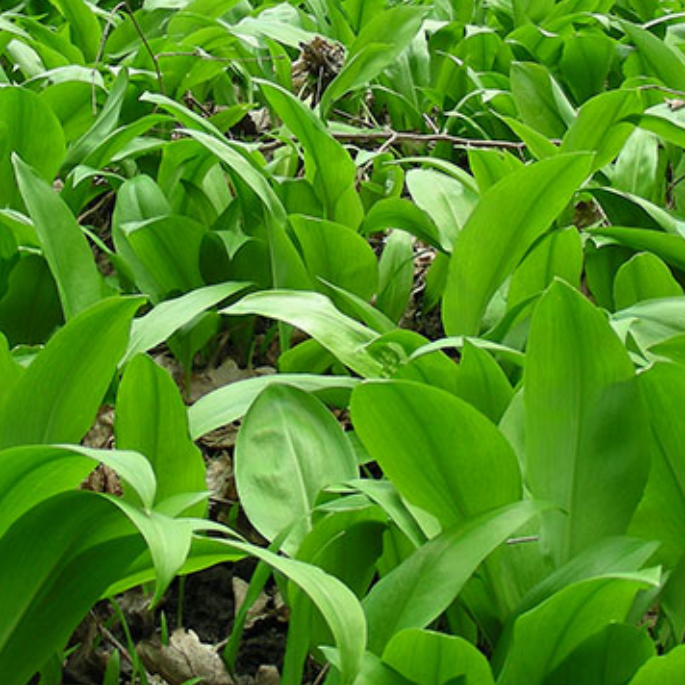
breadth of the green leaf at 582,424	6.1 centimeters
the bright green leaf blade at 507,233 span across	4.2 centimeters
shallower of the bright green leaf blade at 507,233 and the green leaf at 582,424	the green leaf
